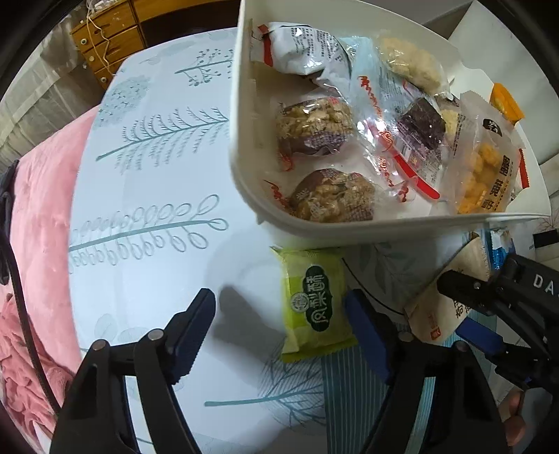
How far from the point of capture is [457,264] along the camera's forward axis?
0.14 meters

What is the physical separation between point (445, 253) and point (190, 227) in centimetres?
20.9

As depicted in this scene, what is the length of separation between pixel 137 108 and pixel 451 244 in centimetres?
33.4

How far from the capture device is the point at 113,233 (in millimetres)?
132

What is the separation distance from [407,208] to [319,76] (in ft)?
0.42

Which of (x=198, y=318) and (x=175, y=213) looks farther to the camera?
(x=175, y=213)

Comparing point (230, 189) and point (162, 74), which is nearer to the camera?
point (230, 189)

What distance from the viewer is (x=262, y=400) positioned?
0.12 metres

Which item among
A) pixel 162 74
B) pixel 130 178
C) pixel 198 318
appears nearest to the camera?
pixel 198 318

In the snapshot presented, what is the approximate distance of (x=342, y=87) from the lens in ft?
0.43

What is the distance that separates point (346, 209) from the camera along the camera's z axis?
0.11 metres

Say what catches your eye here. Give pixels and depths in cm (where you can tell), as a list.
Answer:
- green snack packet (314, 304): 11.8 cm
- white bin (245, 175): 5.2 cm
- pink blanket (38, 244)

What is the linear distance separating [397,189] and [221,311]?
149 millimetres

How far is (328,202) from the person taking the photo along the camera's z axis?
11.4cm

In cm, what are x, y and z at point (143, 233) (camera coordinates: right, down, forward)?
(-9.8, -0.3, 13.4)

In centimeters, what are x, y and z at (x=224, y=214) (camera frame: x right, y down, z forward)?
(-3.6, -1.5, 14.1)

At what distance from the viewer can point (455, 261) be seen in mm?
141

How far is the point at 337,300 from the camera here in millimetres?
118
